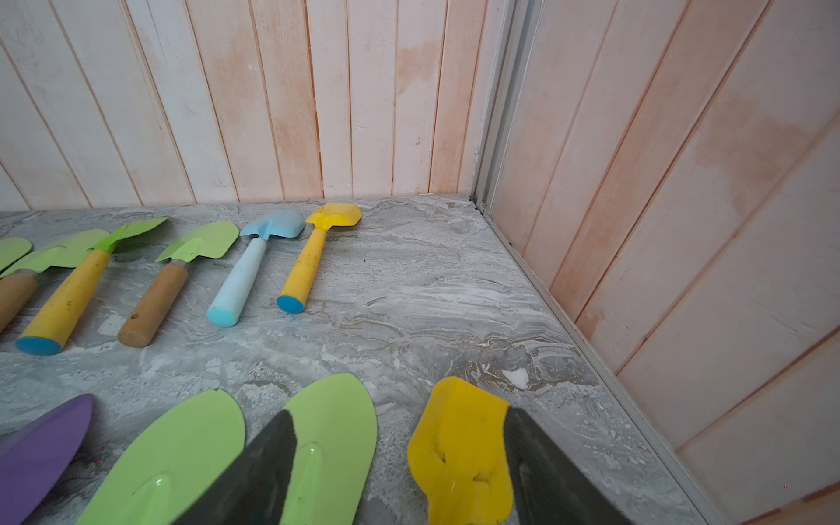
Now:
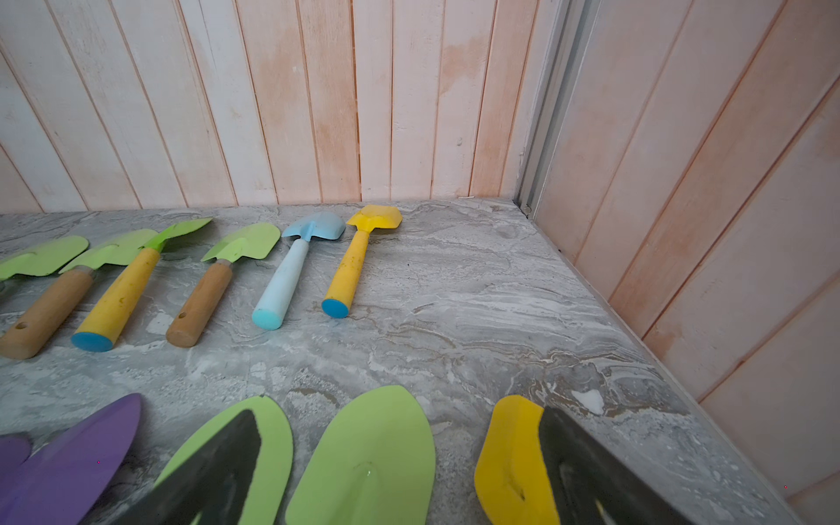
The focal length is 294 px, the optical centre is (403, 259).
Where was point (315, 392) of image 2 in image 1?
[268, 383]
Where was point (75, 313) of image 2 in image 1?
[19, 318]
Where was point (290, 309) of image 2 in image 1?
[247, 306]
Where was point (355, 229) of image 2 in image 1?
[312, 227]
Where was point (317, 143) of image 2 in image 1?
[276, 141]
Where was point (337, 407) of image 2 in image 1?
[289, 396]
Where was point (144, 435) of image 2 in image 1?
[96, 432]
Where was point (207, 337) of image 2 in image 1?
[161, 337]
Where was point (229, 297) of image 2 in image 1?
[184, 296]
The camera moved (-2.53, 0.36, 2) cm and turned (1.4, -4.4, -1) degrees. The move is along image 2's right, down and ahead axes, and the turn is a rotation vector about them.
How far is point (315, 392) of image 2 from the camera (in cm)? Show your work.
Same point in image 1: (268, 383)
Lens distortion: small, but non-square pixels can throw off triangulation
Depth by eye ≈ 22.0 cm
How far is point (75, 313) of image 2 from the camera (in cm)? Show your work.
Same point in image 1: (19, 318)
Lens distortion: small
Without the rotation = (19, 318) rotated by (-1.4, 4.4, 1) degrees = (72, 314)
Shift in x = 72 - 75 = -3 px, too small to triangulate
Depth by eye ≈ 27.1 cm
